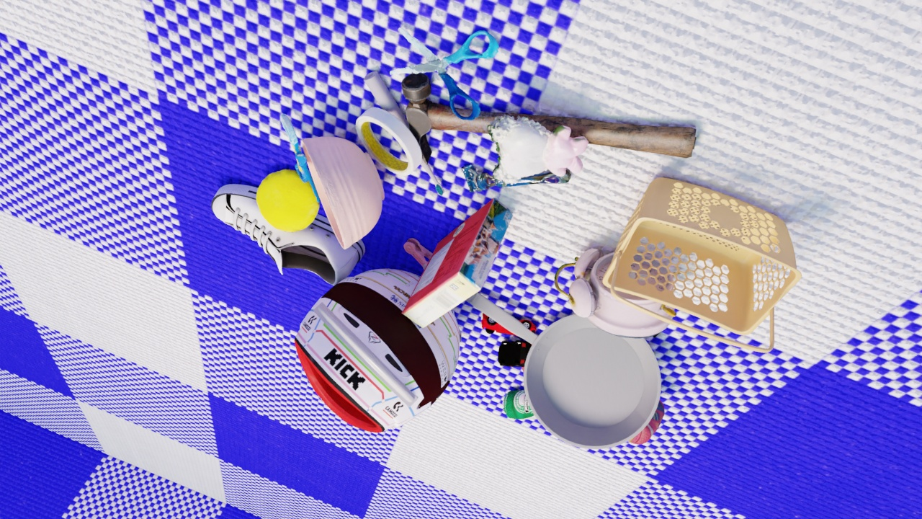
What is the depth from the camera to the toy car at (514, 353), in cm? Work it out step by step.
Opposite edges: (497, 353), (528, 353)
Actual size across the line of sight ≈ 5.0 cm
Apparent size = 528 - 497 = 31 px
Focal length ≈ 660 px
Distance from the camera = focal length × actual size / apparent size = 660 × 5.0 / 31 = 106.5 cm
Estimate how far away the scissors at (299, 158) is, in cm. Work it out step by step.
Opposite edges: (290, 118), (317, 200)
Actual size across the line of sight ≈ 11.7 cm
Apparent size = √((317 - 290)² + (200 - 118)²) = 86 px
Distance from the camera = focal length × actual size / apparent size = 660 × 11.7 / 86 = 89.8 cm
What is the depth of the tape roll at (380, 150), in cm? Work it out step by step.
Opposite edges: (363, 113), (416, 169)
Actual size across the line of sight ≈ 9.8 cm
Apparent size = √((416 - 363)² + (169 - 113)²) = 77 px
Distance from the camera = focal length × actual size / apparent size = 660 × 9.8 / 77 = 84.0 cm
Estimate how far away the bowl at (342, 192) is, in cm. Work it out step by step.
Opposite edges: (312, 137), (351, 246)
Actual size across the line of sight ≈ 15.2 cm
Apparent size = √((351 - 312)² + (246 - 137)²) = 116 px
Distance from the camera = focal length × actual size / apparent size = 660 × 15.2 / 116 = 86.5 cm
